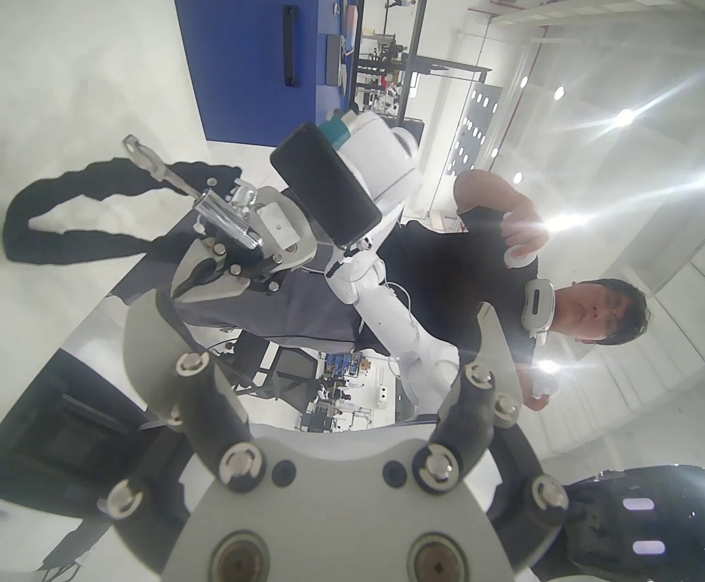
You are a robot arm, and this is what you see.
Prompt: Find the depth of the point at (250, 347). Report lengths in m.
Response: 1.68

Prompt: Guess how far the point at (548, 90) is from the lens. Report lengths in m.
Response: 5.12

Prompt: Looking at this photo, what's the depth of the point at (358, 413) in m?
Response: 5.74

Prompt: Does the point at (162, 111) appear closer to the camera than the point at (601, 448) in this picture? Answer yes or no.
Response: Yes.

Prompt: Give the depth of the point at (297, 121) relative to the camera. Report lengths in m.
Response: 0.62

